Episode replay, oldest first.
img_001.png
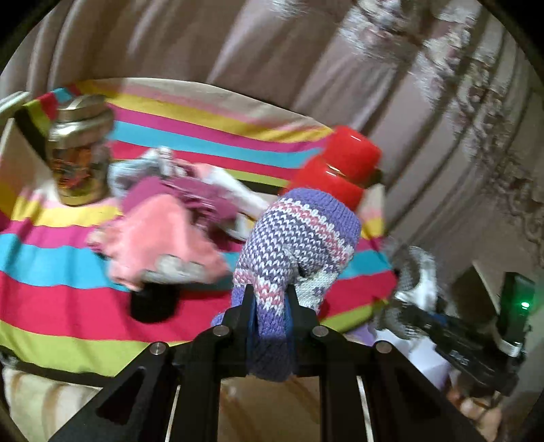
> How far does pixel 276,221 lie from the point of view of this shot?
119 mm
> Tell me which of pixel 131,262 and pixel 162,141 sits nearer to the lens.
pixel 131,262
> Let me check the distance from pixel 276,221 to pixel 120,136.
512 mm
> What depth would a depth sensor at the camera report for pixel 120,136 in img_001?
382 mm
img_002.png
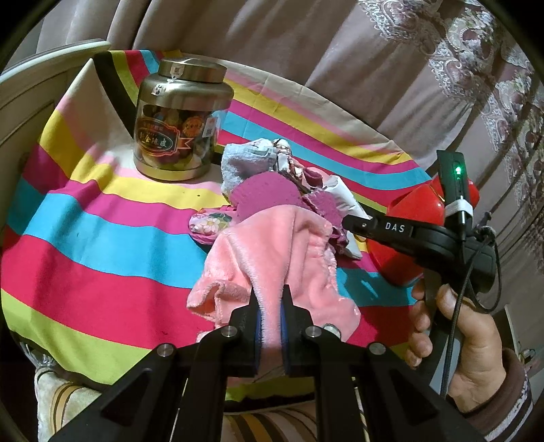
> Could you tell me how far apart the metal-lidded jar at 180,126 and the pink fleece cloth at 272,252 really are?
197 mm
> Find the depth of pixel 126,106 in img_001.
382 mm
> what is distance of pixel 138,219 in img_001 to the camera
191 mm
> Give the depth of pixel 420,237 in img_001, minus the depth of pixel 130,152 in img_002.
836 mm
